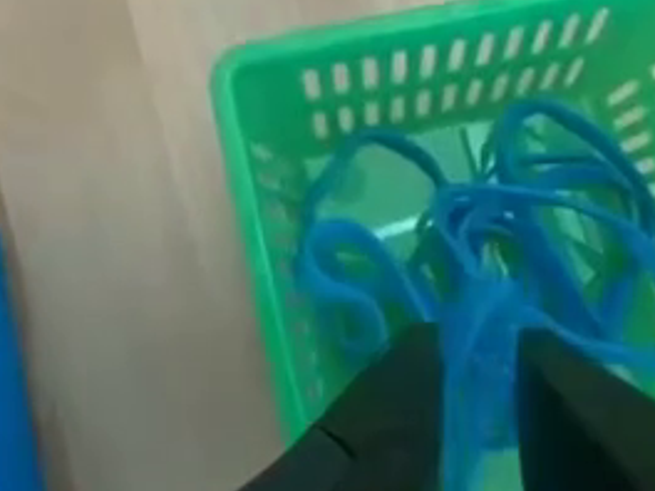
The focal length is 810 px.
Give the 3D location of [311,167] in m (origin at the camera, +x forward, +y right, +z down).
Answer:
(0.224, -0.004, -0.022)

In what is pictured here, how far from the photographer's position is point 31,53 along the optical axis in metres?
0.233

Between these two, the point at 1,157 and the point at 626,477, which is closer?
the point at 626,477

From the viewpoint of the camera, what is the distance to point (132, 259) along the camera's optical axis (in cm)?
22.8

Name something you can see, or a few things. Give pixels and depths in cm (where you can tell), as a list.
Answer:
- blue band [477,375]
- green basket [517,239]: 21.3 cm

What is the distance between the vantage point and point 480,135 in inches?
8.86

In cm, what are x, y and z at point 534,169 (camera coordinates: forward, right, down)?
(22.1, 5.8, -2.1)

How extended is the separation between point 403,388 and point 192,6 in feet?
0.582

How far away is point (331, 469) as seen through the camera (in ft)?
0.216

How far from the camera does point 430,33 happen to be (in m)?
0.175

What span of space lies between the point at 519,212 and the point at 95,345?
12.0 cm

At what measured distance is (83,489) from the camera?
224 millimetres

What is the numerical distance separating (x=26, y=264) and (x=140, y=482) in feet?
0.219

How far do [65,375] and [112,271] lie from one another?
0.030 meters

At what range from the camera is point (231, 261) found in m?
0.227

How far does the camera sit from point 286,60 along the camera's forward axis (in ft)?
0.571

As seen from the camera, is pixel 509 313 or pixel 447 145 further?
pixel 447 145

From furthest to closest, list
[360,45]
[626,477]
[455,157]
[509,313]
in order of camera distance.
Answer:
[455,157] → [509,313] → [360,45] → [626,477]
